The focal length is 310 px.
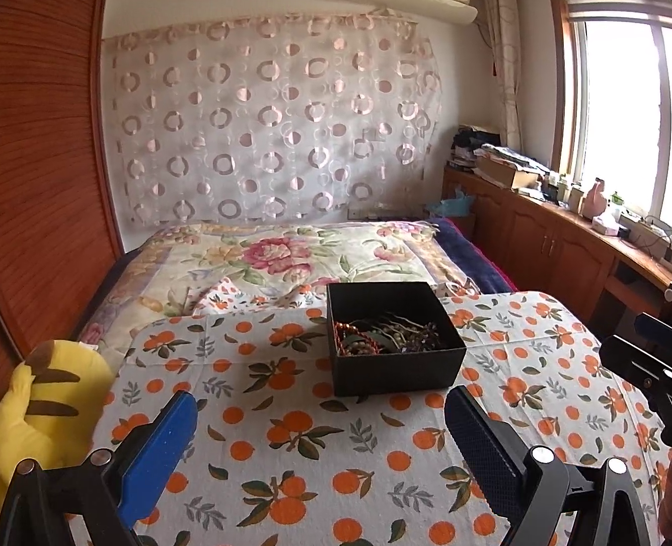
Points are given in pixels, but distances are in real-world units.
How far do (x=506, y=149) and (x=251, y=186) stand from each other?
1766mm

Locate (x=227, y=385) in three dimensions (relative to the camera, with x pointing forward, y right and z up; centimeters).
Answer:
(29.4, -11.3, -11.6)

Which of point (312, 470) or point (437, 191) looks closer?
point (312, 470)

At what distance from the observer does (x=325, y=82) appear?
5.854ft

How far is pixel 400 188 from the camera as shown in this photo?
2.209 m

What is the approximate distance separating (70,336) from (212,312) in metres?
0.513

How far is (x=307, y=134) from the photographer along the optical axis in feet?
6.354

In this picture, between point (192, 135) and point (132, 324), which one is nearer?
point (132, 324)

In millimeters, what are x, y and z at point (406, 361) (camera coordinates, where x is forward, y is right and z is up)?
(269, 65, -80)

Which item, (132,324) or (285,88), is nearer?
(132,324)

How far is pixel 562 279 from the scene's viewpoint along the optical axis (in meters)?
1.248

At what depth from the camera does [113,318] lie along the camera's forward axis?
26.63 inches

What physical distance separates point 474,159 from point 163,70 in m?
2.204

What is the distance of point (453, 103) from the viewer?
198.8 cm

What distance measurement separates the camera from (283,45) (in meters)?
1.604

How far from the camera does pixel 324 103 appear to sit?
73.11 inches

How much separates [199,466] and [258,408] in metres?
0.083
